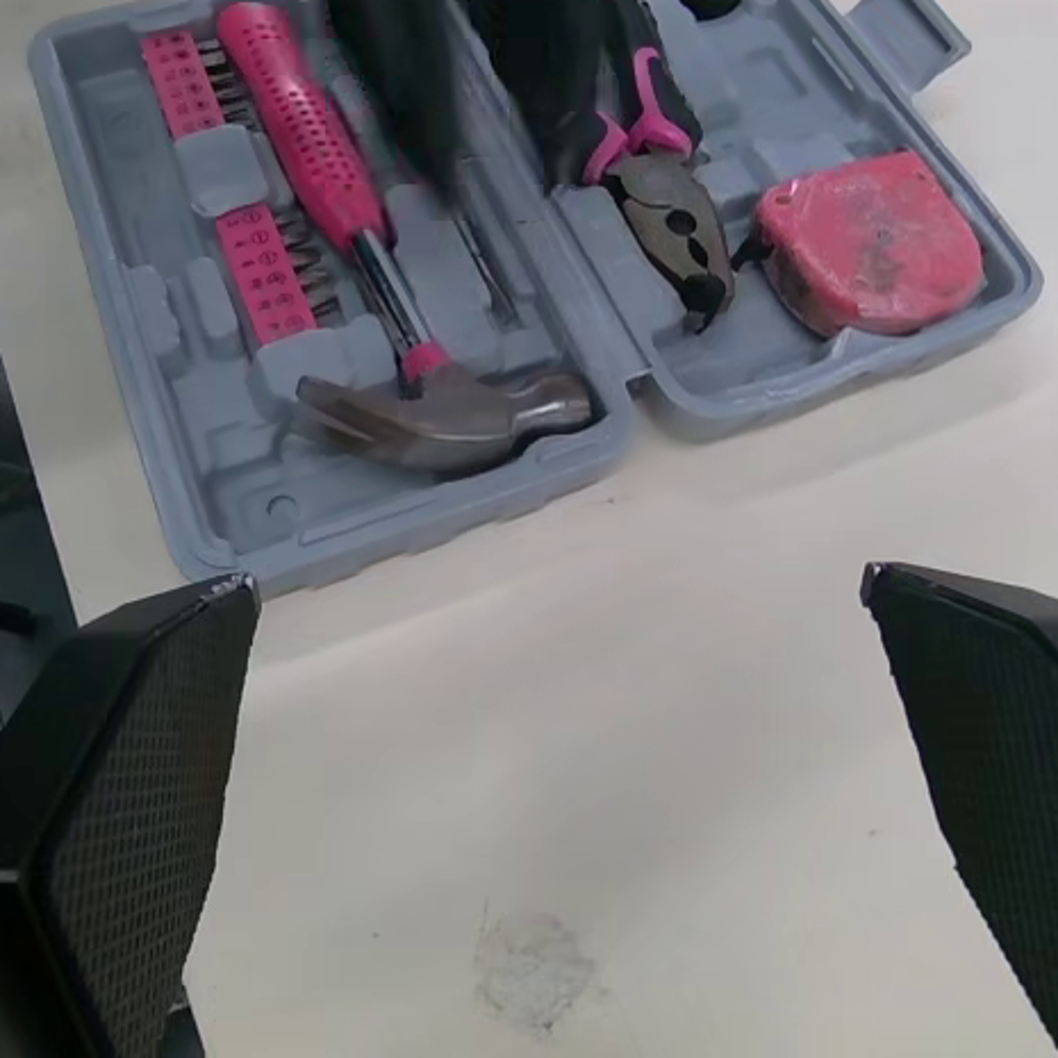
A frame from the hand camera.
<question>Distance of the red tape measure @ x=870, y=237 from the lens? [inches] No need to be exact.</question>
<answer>About 10in.</answer>
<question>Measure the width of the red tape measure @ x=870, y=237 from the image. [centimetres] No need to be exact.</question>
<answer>Maybe 6cm.</answer>
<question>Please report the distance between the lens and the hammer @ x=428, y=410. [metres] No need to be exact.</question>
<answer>I'd say 0.22m.</answer>
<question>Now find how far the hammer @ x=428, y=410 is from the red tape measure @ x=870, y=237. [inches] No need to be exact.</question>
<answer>That's roughly 5in.</answer>
